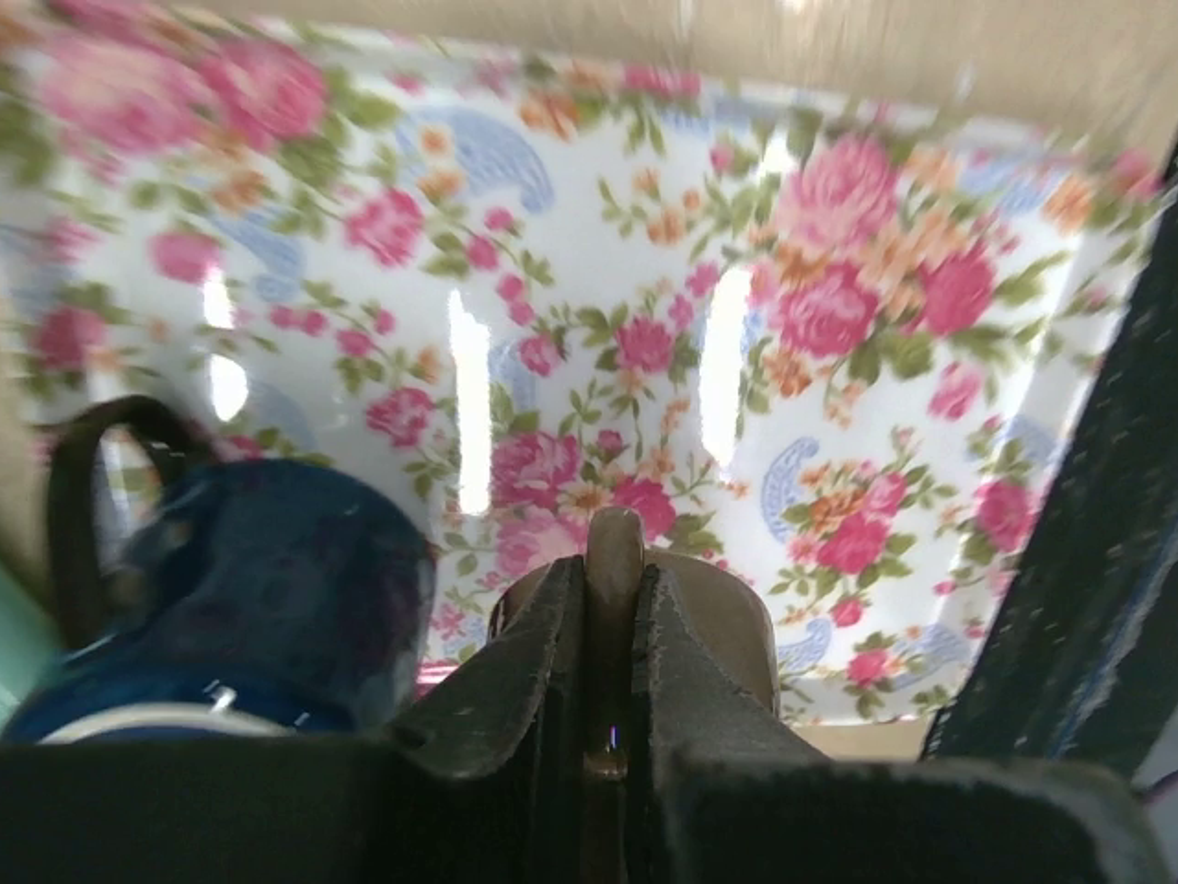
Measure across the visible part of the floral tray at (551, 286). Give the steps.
True span ≈ 29.5 cm
Edges: (11, 305), (1064, 442)
Span in pixels = √((1064 - 11)² + (442 - 305)²) = 1062 px
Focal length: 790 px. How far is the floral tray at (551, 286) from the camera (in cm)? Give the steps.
Distance from the camera = focal length · true span / span in pixels = 790 · 29.5 / 1062 = 21.9 cm
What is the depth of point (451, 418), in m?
0.228
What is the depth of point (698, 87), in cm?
19.7
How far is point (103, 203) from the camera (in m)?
0.189
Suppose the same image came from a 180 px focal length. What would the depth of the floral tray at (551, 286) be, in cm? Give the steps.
Distance from the camera = focal length · true span / span in pixels = 180 · 29.5 / 1062 = 5.0 cm
